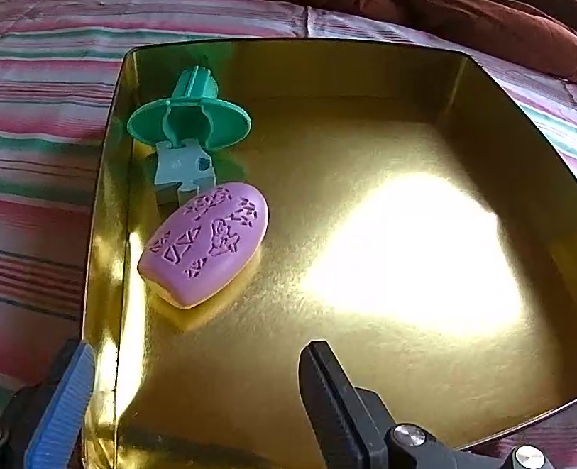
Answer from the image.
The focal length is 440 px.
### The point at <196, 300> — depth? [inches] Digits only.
7.3

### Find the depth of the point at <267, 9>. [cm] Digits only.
44.8

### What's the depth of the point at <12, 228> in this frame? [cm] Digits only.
22.6

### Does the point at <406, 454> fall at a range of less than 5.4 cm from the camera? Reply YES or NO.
NO

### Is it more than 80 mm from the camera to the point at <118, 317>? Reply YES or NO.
YES

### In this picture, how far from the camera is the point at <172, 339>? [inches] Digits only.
7.8

